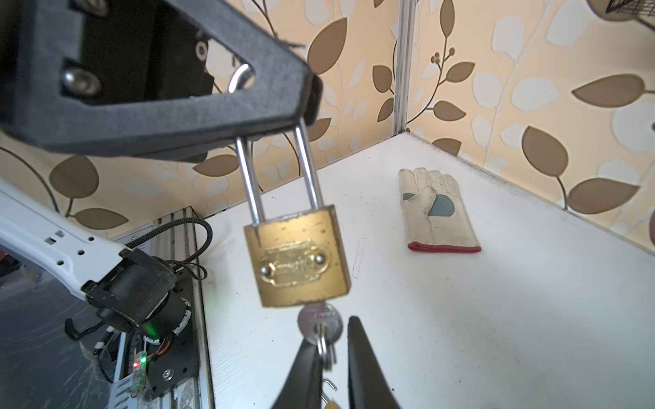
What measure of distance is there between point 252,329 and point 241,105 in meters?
0.400

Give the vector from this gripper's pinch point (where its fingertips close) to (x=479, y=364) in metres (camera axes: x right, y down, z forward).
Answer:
(0.194, 0.160, 0.216)

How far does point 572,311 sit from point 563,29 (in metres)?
0.453

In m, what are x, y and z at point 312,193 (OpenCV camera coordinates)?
(-0.007, -0.002, 0.070)

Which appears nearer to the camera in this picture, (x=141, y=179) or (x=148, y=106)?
(x=148, y=106)

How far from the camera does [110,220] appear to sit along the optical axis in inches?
21.86

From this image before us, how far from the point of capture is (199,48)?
9.5 centimetres

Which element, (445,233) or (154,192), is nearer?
(445,233)

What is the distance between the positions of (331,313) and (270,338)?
0.341m

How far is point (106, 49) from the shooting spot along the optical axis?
0.067 metres

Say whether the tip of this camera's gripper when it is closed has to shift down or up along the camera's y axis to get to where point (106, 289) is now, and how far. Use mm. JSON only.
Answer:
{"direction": "down", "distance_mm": 53}

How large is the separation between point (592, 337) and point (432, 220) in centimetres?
26.7

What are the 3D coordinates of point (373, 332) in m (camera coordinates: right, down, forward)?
(0.058, 0.193, 0.354)

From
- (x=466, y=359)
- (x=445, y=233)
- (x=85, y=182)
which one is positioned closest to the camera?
(x=466, y=359)

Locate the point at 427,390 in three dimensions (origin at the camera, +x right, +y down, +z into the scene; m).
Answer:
(0.118, 0.232, 0.296)

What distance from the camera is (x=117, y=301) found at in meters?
0.282

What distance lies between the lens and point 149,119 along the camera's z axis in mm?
66

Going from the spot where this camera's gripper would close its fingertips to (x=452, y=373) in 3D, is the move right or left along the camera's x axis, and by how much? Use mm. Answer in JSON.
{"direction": "right", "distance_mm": 155}

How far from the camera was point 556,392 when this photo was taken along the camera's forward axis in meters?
0.281

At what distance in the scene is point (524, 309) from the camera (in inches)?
13.91

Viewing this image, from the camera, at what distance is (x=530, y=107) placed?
0.496m

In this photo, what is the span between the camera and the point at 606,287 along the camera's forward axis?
1.195 ft

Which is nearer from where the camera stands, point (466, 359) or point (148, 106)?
point (148, 106)

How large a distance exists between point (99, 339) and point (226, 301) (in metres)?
0.204

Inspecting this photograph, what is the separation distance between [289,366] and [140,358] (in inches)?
8.83

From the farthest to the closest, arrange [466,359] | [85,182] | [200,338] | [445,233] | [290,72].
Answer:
1. [85,182]
2. [445,233]
3. [200,338]
4. [466,359]
5. [290,72]

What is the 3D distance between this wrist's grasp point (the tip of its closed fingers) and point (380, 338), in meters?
0.298
